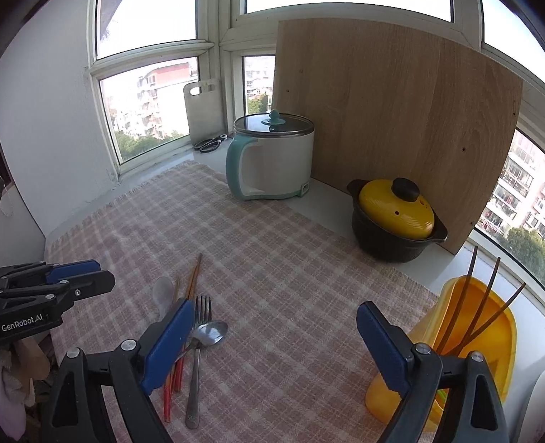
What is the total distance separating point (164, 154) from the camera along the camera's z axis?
667 mm

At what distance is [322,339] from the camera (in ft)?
0.81

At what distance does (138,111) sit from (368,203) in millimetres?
710

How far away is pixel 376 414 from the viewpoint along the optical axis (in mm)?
151

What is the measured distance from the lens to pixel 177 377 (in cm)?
19.7

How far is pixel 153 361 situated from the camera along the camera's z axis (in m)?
0.06

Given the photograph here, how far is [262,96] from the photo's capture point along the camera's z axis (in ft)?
2.19

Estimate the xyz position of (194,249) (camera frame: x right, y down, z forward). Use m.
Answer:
(-0.133, 0.046, 0.361)

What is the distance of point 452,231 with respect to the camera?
1.120 feet

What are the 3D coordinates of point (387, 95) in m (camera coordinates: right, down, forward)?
(0.219, -0.248, 0.331)

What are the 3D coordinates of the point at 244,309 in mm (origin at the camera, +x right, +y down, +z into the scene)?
(-39, 119, 280)

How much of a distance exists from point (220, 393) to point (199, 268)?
19.4 centimetres

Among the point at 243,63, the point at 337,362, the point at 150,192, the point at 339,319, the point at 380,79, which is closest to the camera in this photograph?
the point at 337,362

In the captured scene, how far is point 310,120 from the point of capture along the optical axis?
0.44 metres

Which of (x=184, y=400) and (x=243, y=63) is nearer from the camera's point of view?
(x=184, y=400)

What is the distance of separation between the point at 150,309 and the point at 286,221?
0.928 feet

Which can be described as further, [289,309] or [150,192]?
[150,192]

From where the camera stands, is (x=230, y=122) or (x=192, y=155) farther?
(x=230, y=122)

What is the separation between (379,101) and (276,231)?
0.33m

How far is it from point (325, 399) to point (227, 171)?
390 mm

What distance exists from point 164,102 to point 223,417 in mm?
828

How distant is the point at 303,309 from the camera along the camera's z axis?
28.1 cm

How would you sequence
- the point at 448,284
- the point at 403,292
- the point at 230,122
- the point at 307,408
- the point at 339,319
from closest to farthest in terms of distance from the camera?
the point at 448,284, the point at 307,408, the point at 339,319, the point at 403,292, the point at 230,122
